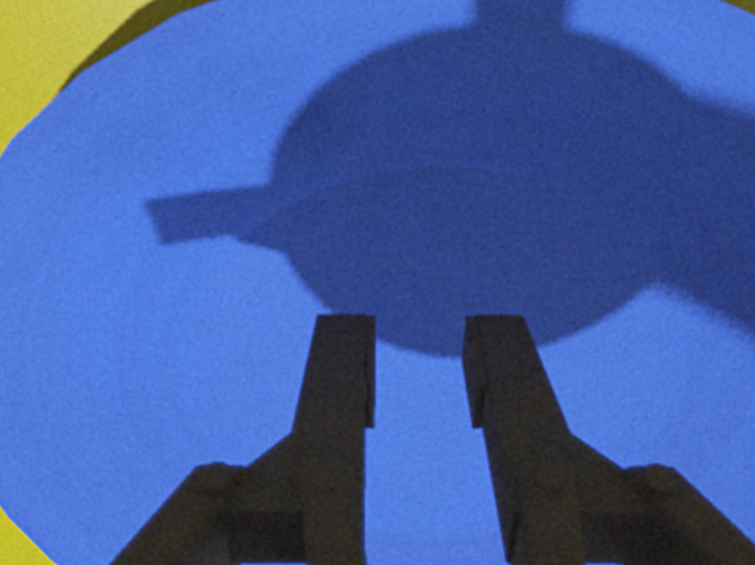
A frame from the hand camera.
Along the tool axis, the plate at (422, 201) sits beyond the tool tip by 2.7 cm.
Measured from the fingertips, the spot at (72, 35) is 8.8 cm away.
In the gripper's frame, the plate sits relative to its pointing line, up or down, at 1.4 cm up.
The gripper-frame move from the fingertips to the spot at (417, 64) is 0.1 cm to the left, 4.8 cm up and 1.5 cm forward.
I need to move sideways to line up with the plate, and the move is 0.2 cm to the right.
